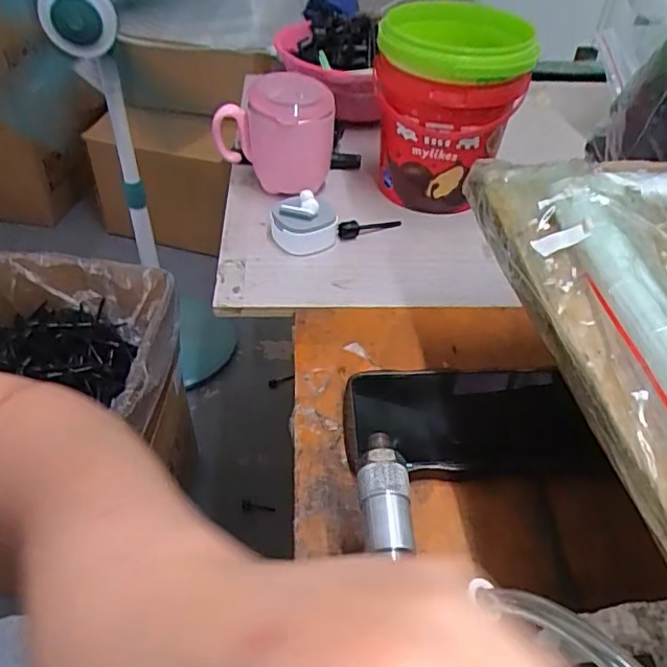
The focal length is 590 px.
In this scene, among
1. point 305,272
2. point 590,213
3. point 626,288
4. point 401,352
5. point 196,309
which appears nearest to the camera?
point 626,288

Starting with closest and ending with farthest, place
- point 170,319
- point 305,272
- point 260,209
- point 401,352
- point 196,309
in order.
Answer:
point 401,352 < point 305,272 < point 260,209 < point 170,319 < point 196,309

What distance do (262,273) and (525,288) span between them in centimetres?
26.2

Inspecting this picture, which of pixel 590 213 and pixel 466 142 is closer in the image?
pixel 590 213

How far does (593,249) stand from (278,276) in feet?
0.900

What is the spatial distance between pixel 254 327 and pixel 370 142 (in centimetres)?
75.7

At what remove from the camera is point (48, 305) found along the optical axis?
3.225ft

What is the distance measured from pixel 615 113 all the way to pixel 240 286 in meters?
0.347

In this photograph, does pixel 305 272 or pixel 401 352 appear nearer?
pixel 401 352

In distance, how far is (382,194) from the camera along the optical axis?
1.949 feet

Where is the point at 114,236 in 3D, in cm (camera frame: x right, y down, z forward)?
(-65.3, -28.8, 176.1)

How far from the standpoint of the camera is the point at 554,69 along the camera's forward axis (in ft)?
3.009

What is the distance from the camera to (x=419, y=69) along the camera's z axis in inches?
18.95

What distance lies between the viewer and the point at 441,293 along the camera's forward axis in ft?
1.601

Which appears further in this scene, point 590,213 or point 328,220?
point 328,220

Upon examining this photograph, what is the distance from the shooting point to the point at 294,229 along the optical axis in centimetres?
51.0

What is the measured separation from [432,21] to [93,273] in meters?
0.640

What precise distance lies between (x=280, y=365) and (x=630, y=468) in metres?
1.227

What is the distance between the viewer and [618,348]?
237 millimetres

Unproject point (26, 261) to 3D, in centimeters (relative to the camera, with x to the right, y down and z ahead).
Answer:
(-49.2, -11.5, 94.8)

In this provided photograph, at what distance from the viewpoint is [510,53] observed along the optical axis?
0.474m

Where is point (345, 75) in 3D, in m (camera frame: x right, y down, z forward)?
(0.013, -0.282, 0.647)

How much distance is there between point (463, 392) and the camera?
1.712ft
